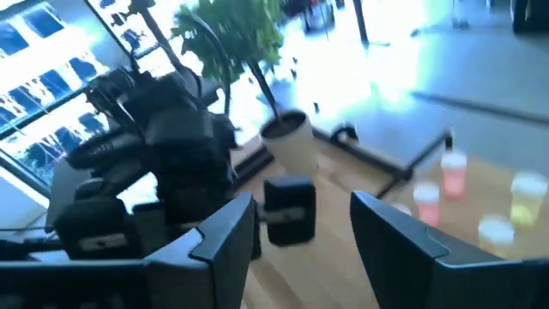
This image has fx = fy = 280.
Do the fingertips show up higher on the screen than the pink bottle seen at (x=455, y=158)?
no

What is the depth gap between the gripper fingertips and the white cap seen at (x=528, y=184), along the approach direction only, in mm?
157

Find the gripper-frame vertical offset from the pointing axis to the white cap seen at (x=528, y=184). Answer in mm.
71 down

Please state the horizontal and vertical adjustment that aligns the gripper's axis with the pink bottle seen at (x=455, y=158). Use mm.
204 right, then 68 down

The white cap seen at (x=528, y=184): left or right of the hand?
right

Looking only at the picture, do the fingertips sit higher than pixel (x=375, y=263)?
yes

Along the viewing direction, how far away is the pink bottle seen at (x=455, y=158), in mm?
340

